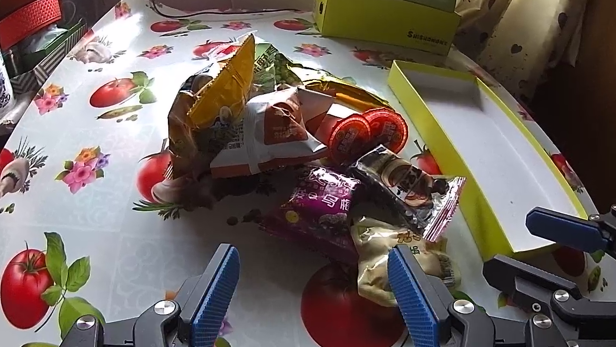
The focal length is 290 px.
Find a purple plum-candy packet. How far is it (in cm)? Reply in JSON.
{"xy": [313, 217], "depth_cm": 17.3}
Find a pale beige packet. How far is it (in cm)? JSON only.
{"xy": [374, 237], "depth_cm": 18.1}
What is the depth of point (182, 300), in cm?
7.9
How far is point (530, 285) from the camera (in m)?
0.099
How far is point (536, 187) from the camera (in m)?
0.266
